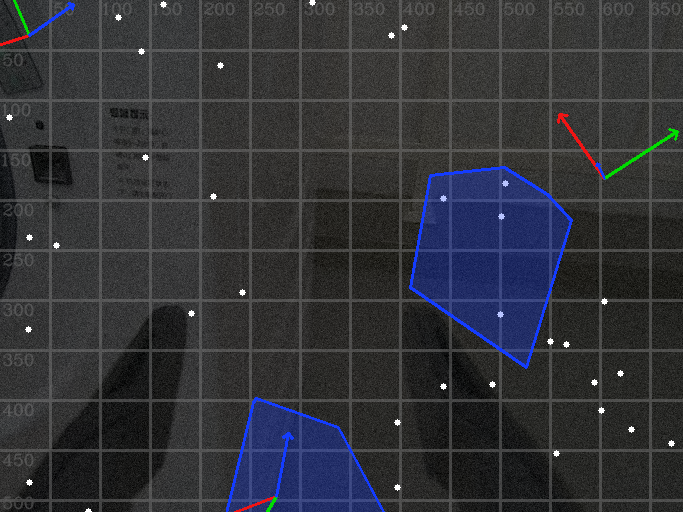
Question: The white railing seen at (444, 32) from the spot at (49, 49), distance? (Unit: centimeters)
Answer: Roughly 98.3 cm in a straight line.

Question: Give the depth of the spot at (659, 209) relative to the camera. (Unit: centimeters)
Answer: About 138.4 cm.

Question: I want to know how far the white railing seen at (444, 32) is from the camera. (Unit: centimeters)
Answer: Estimated at 112.6 cm.

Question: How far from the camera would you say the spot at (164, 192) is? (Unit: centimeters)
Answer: 28.2 cm or so.

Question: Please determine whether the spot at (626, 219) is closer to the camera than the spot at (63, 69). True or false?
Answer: False

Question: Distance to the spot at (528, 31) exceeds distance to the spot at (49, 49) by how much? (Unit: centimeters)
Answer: Just about 94.4 cm.

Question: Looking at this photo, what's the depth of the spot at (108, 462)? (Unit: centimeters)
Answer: 6.9 cm, roughly.

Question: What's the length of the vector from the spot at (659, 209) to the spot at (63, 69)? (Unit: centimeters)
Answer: Straight line: 142.6 cm.

